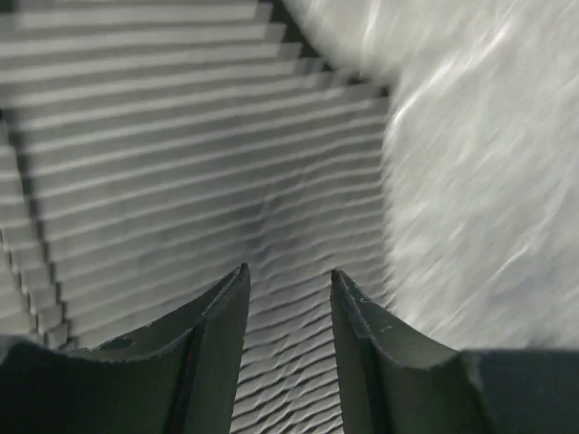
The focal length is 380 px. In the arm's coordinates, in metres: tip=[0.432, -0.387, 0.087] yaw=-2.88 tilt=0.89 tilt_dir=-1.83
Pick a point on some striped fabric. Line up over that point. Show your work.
Striped fabric: at (172, 143)
Where the gripper would land: (229, 248)
Offset right in the image ≈ -0.029 m
Offset up in the image ≈ 0.055 m
Image right, in the arm's axes = (cos(yaw), sin(yaw)) = (cos(-2.88), sin(-2.88)) = (-0.966, -0.259)
Image up, in the arm's axes = (-sin(yaw), cos(yaw)) = (0.259, -0.966)
Move = offset right × image right + offset up × image up = -0.029 × (-0.966, -0.259) + 0.055 × (0.259, -0.966) = (0.042, -0.046) m
Target = tip + move = (0.432, -0.387) + (0.042, -0.046) = (0.474, -0.433) m
Distance to move = √(0.042² + (-0.046)²) = 0.062 m
Lined up before moving (within 0.02 m)? 0.062 ≥ 0.02, so no
